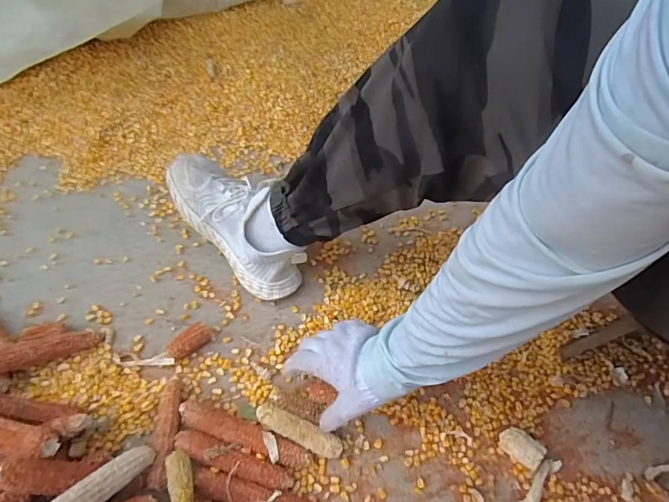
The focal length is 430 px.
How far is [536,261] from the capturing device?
317 mm

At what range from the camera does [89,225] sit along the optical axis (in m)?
0.713

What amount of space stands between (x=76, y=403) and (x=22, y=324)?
16.3 centimetres

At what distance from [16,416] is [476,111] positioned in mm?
613

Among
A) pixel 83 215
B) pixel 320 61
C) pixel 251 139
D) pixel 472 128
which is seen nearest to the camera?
pixel 472 128

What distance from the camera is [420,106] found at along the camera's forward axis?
0.415 meters

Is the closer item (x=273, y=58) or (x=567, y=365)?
(x=567, y=365)

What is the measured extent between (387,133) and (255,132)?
0.464 m

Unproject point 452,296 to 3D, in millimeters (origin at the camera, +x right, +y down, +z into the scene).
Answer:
(105, 41, 384)

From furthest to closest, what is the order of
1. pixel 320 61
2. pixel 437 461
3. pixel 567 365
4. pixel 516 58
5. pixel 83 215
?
pixel 320 61 → pixel 83 215 → pixel 567 365 → pixel 437 461 → pixel 516 58

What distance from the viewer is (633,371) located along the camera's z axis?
635mm

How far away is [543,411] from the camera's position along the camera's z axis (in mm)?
601

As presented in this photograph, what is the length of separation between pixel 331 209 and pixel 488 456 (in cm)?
38.4

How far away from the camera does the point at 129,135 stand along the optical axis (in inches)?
31.46

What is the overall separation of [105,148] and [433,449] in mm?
736

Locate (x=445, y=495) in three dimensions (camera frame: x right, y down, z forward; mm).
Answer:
(141, 309, 545)

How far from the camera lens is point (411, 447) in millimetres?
565

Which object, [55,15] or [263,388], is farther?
[55,15]

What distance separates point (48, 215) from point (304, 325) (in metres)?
0.469

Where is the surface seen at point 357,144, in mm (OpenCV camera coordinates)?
(24, -115, 465)

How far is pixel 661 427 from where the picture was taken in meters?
0.606

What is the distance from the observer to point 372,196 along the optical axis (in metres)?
0.497

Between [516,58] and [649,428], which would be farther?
[649,428]
